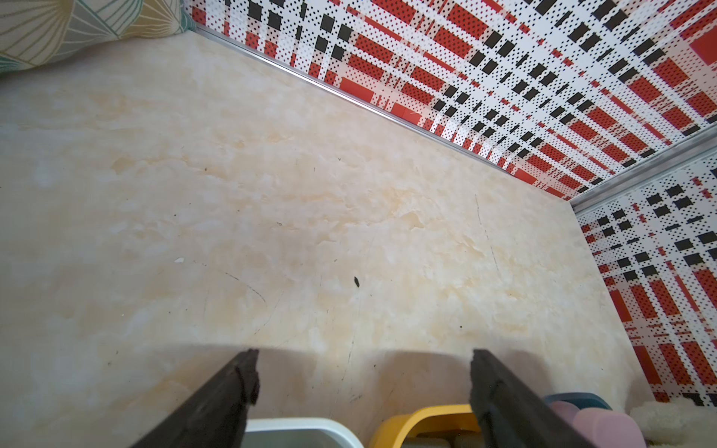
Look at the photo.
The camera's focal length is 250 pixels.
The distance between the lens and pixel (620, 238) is 61.5cm.
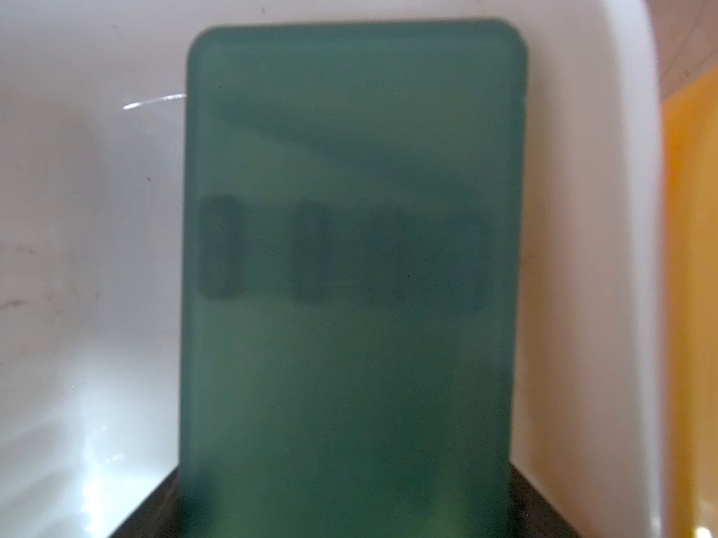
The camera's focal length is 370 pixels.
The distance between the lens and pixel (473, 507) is 7.0cm.
